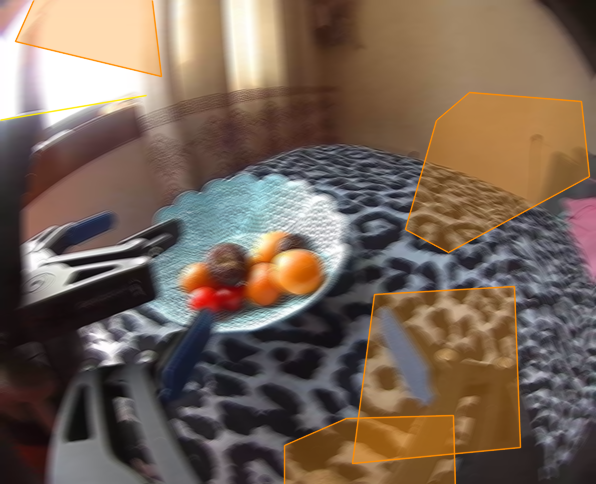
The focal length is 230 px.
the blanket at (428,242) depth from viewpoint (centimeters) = 26.1
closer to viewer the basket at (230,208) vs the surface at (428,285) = surface at (428,285)
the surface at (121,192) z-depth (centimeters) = 53.9
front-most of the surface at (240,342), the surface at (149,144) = surface at (240,342)
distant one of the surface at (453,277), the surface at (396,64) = surface at (396,64)
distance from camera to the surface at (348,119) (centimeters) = 150.6
